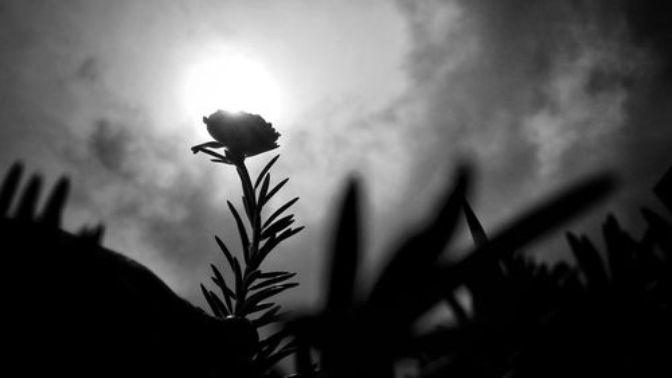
[INFO] width of the narrow leaf at pixel x=344, y=253 in scene (centimetres): 0.3
